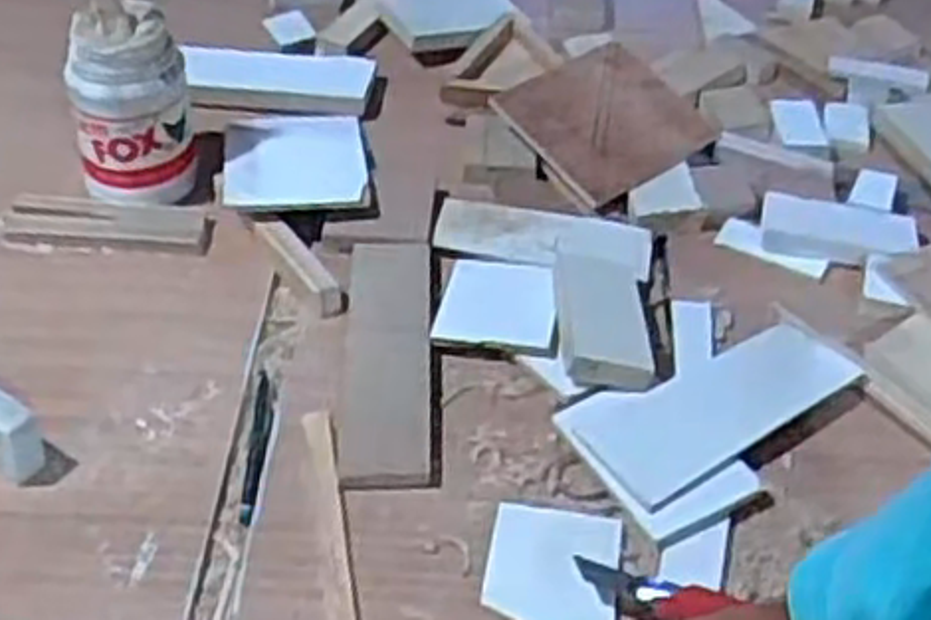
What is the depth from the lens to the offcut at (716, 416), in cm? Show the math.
Edges: (608, 473), (824, 340)
True span across the line of sight ≈ 14.9 cm
Apparent span = √((824 − 608)² + (473 − 340)²) = 254 px
Focal length ≈ 1290 px
Distance = focal length × true span / apparent span = 1290 × 14.9 / 254 = 75.7 cm
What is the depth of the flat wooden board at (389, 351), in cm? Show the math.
Edges: (383, 244), (383, 487)
True span across the line of sight ≈ 14.7 cm
Apparent span = 487 − 244 = 243 px
Distance = focal length × true span / apparent span = 1290 × 14.7 / 243 = 78.0 cm
